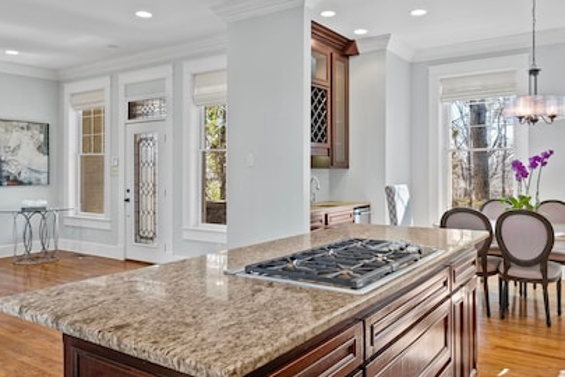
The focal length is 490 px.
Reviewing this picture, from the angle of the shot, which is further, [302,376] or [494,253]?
[494,253]

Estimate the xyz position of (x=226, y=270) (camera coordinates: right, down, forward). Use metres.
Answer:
(-0.21, 0.31, 1.91)

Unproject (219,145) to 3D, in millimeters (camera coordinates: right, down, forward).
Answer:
(-762, -529, 6042)

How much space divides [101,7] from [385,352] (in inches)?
168

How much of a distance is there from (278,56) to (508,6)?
2.20 m

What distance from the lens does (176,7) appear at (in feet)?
15.2

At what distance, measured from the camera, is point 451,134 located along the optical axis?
6047mm

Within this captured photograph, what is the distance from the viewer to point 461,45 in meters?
5.74

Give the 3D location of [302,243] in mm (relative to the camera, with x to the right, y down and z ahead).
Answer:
(104, 281, 2545)

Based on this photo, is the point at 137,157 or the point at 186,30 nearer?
the point at 186,30

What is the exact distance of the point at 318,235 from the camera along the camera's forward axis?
2.83 metres

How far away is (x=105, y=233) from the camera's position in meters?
7.14

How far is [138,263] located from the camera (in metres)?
6.70

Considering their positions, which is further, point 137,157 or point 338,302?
point 137,157

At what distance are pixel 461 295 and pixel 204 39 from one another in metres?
4.48

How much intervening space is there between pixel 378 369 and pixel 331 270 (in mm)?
370

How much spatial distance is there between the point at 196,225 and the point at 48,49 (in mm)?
2929

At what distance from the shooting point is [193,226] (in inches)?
244

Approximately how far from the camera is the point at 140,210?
22.4 ft

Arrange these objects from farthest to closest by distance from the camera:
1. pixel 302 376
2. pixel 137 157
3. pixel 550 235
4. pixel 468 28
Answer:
pixel 137 157 → pixel 468 28 → pixel 550 235 → pixel 302 376

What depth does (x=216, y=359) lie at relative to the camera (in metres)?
1.06

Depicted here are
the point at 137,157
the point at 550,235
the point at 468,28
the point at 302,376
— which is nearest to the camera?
the point at 302,376

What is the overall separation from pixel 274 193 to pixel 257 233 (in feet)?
1.39
